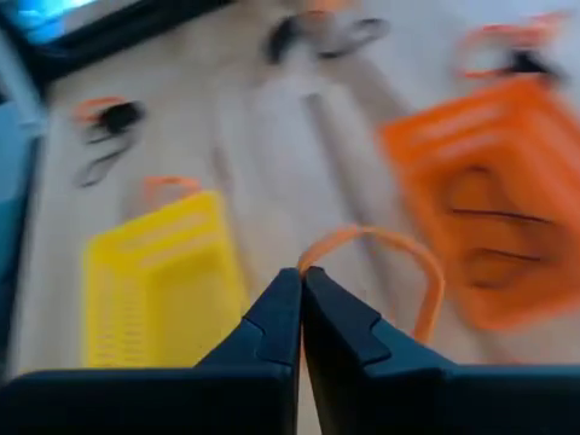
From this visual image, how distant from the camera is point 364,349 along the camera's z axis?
0.207 ft

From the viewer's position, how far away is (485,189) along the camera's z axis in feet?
0.976

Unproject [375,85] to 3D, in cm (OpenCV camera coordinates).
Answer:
(8.0, -12.6, 37.9)

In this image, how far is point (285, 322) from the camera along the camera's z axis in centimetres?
7.1

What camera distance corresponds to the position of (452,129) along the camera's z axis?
292mm

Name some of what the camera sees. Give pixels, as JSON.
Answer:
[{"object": "thin orange rubber band", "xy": [382, 260]}]

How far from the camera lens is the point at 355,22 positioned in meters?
0.431

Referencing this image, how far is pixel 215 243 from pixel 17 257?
0.225 meters

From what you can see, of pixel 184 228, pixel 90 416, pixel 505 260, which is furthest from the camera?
pixel 184 228

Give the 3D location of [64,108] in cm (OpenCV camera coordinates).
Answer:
(-29.5, -14.3, 49.5)

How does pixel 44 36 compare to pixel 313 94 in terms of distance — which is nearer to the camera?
pixel 313 94

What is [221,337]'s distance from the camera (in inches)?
11.29

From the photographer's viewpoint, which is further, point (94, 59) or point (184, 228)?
point (94, 59)

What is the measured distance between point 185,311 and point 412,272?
17.4cm

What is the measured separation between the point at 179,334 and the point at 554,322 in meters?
0.252

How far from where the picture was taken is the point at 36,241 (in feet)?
1.273

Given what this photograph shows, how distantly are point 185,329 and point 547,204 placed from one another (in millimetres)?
275

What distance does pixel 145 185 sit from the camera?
38.8 centimetres
